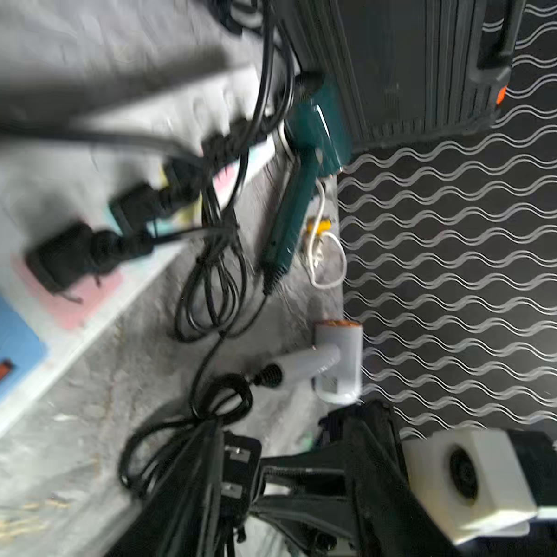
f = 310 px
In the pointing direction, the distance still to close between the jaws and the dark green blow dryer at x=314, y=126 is 33.8 cm.
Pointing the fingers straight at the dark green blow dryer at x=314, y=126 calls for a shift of 3.5 cm right and 5.6 cm up.
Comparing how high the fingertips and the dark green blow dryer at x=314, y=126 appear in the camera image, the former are lower.
